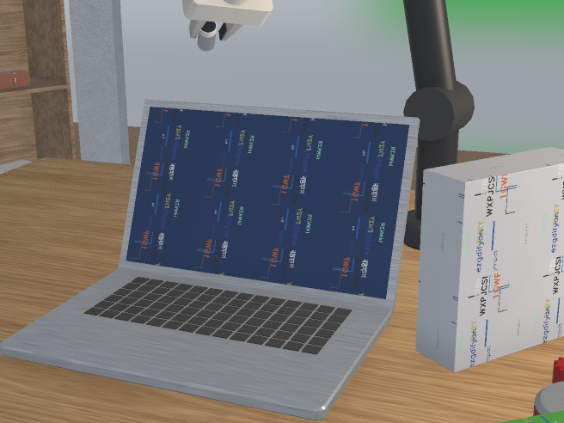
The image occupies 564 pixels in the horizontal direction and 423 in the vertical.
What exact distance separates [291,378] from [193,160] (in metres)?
0.35

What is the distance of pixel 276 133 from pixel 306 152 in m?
0.04

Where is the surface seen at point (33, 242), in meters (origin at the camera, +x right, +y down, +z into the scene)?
(-0.338, 0.042, 1.178)

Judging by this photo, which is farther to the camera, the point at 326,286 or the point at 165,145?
the point at 165,145

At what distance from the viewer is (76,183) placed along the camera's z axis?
1463 millimetres

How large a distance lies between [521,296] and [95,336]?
0.42 metres

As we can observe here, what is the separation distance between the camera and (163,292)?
3.188 feet

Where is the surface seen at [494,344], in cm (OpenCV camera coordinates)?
(20.4, 12.7, 83.5)

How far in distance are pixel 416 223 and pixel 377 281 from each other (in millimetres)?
216

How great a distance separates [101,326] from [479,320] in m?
0.38

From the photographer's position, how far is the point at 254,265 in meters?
0.99

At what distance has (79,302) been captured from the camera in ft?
3.12

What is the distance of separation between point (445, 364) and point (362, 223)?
0.642ft

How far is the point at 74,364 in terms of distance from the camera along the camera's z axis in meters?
0.82

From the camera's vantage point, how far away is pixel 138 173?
105.7 cm

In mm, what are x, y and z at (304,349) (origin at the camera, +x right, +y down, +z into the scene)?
(22, 133, 835)

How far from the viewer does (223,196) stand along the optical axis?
3.323 ft

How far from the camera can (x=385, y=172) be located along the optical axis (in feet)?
3.11

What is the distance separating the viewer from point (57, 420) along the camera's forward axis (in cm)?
73.7
